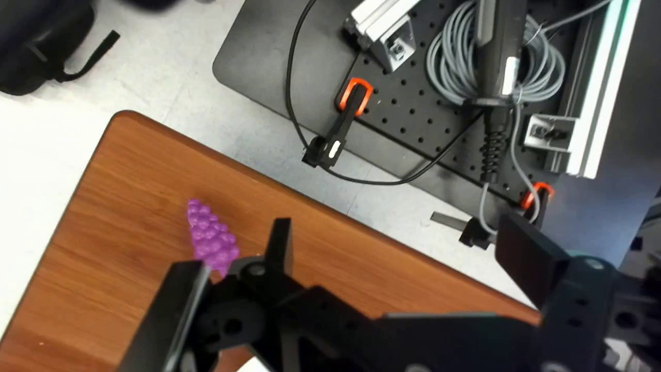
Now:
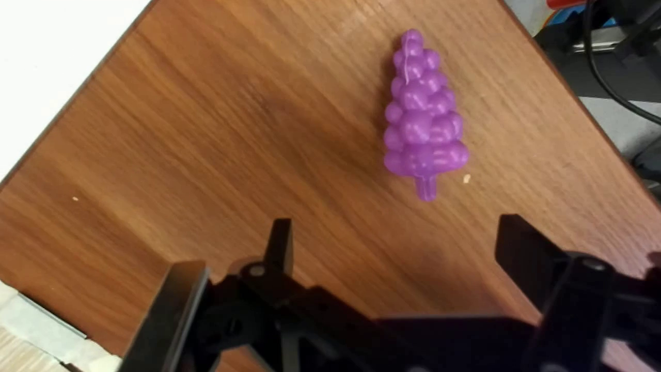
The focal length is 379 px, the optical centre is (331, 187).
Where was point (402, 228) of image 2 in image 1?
hidden
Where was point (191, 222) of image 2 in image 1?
[112, 333]
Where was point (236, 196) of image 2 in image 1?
[133, 309]
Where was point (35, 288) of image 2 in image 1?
out of view
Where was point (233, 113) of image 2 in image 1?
[116, 266]
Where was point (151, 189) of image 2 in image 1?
[83, 322]
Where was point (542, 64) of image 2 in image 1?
[268, 188]
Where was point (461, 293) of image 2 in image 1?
hidden
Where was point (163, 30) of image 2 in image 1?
[66, 239]
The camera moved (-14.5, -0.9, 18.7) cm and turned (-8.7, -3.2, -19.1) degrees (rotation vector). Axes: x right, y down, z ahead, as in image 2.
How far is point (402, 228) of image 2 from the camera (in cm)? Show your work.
In image 1: hidden, so can't triangulate
Depth by eye: about 22.9 cm
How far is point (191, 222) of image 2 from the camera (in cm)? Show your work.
In image 1: (112, 333)
Lens distortion: small
Without the rotation = (112, 333) rotated by (8.7, 3.2, 19.1) degrees = (121, 198)
Disparity in x = 121 - 191 = -70 px
Pixels from centre = 121 - 331 = -210 px
Depth = (focal length * move right - pixels from centre * move ahead) / disparity = (379 * (-14.5) - (-210) * 18.7) / (-70) = (-5495.5 - (-3927)) / (-70) = -1568.5 / (-70) = 22.4 cm
